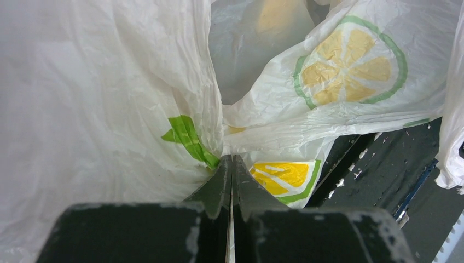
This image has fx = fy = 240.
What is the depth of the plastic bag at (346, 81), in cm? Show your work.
Actual size ≈ 7.6 cm
Opposite edges: (313, 30), (379, 131)
Size in the image = √((379 - 313)² + (131 - 30)²) = 121 px
Depth = focal length · actual size / size in the image = 240 · 7.6 / 121 = 15.1 cm
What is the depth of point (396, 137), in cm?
21.1
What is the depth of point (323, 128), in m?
0.14
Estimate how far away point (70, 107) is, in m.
0.15
